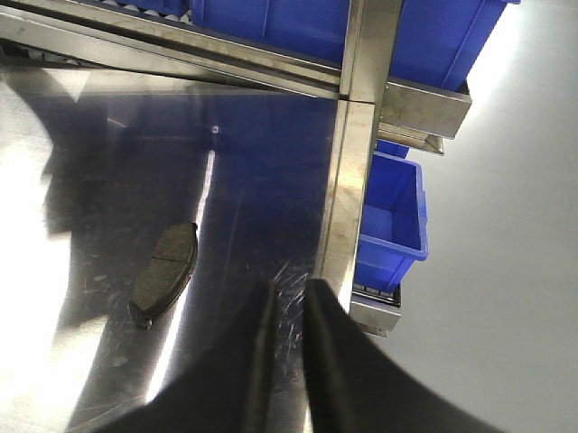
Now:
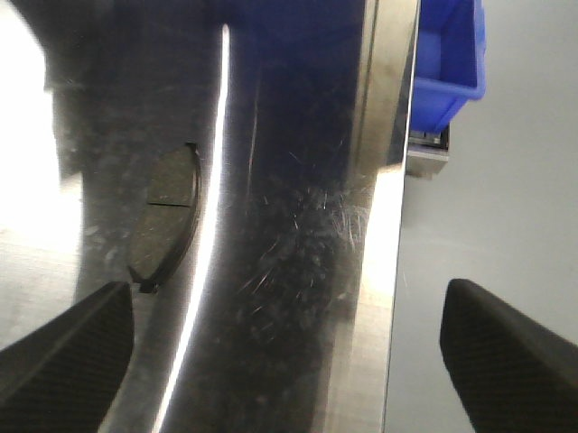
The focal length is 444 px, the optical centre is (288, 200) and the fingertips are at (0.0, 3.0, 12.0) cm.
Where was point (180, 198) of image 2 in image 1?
[180, 256]
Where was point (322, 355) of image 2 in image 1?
[286, 381]
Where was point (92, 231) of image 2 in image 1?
[101, 278]
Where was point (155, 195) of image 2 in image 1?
[160, 252]
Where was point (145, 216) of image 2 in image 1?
[150, 266]
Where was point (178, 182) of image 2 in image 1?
[179, 245]
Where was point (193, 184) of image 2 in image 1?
[191, 247]
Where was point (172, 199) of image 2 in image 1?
[174, 256]
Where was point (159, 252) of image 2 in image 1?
[158, 291]
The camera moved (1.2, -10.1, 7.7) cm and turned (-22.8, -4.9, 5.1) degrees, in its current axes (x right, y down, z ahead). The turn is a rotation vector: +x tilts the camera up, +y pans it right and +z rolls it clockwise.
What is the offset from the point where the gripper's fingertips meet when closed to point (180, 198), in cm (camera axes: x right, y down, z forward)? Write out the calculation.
Same point in image 1: (180, 256)
Lens distortion: small
Without the rotation = (180, 256) rotated by (22.8, 4.9, -5.1) degrees = (215, 85)
Parallax in y = 85 - 198 = -113 px
Pixels from centre = 85 - 200 = -115 px
Depth = (focal length * move down - pixels from centre * move ahead) / parallax = (444 * (-10.1) - (-115) * 7.7) / (-113) = (-4484.4 - (-885.5)) / (-113) = -3598.9 / (-113) = 31.8 cm
Right of the camera = (x - centre x) * depth / focal length = (180 - 288) * 31.8 / 444 = -7.7 cm
Down from the camera = (y - centre y) * depth / focal length = (198 - 200) * 31.8 / 444 = -0.1 cm
Offset = (right, down, depth) - fingertips = (-7.7, -0.1, 31.8) - (0.0, 3.0, 12.0) = (-7.7, -3.1, 19.8) cm
Is that point where the fingertips would close? no
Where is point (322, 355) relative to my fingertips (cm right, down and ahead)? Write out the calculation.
Same point in image 1: (286, 381)
Lens distortion: small
Without the rotation = (286, 381) rotated by (22.8, 4.9, -5.1) degrees = (331, 194)
Parallax in y = 194 - 355 = -161 px
Pixels from centre = 194 - 200 = -6 px
Depth = (focal length * move down - pixels from centre * move ahead) / parallax = (444 * (-10.1) - (-6) * 7.7) / (-161) = (-4484.4 - (-46.2)) / (-161) = -4438.2 / (-161) = 27.6 cm
Right of the camera = (x - centre x) * depth / focal length = (322 - 288) * 27.6 / 444 = 2.1 cm
Down from the camera = (y - centre y) * depth / focal length = (355 - 200) * 27.6 / 444 = 9.6 cm
Offset = (right, down, depth) - fingertips = (2.1, 9.6, 27.6) - (0.0, 3.0, 12.0) = (2.1, 6.6, 15.6) cm
Is that point where the fingertips would close? no
